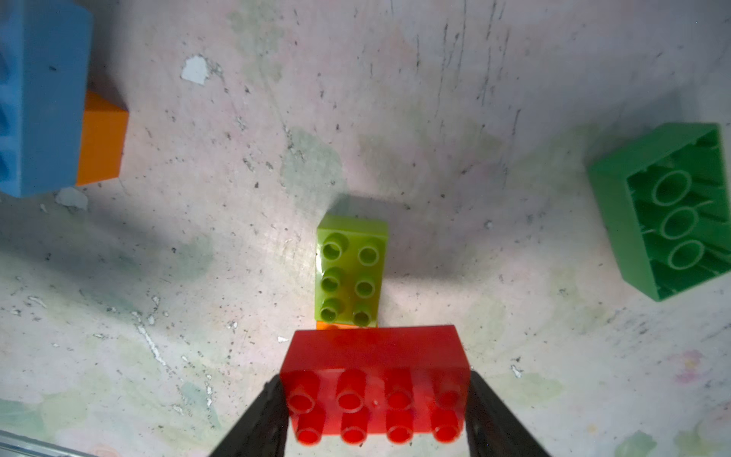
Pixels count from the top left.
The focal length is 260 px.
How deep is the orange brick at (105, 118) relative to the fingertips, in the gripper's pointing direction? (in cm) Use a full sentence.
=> Along the tool axis, the orange brick at (105, 118) sits beyond the tool tip by 5.4 cm.
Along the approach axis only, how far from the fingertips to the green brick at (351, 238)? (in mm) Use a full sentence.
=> In the gripper's forward direction, the gap from the tips to the green brick at (351, 238) measures 28 mm.
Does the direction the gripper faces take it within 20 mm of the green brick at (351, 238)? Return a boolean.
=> false
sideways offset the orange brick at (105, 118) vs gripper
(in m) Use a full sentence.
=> Laterally, the orange brick at (105, 118) lies away from the gripper tips by 0.113 m left.
